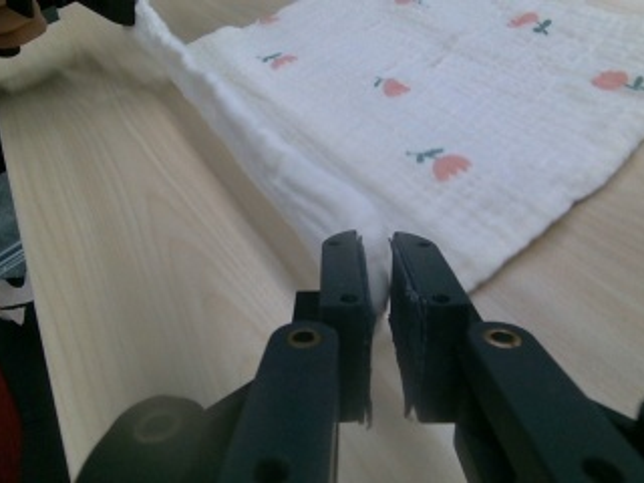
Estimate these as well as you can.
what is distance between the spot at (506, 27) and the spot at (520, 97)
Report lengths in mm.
71 mm
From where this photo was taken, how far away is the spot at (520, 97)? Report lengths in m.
0.218 m
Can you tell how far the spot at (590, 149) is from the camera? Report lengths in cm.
18.7 cm
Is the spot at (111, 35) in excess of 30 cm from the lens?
Yes
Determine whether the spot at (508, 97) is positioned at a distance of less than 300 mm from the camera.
Yes
